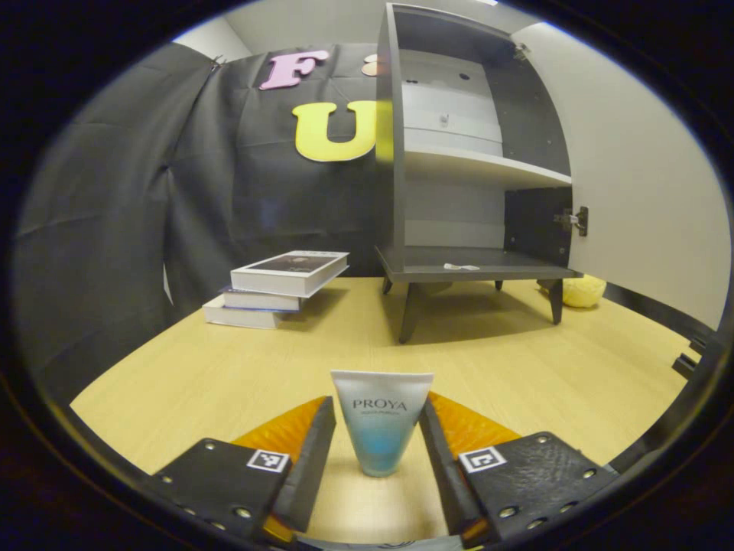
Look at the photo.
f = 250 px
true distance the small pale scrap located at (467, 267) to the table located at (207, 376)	46.5 centimeters.
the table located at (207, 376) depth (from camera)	29.6 centimeters.
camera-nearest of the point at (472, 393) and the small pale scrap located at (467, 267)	The point at (472, 393).
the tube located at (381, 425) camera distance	12.6 centimeters.
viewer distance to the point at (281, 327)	48.3 centimeters.
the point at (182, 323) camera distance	46.4 centimeters.
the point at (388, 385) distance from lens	12.6 centimeters.
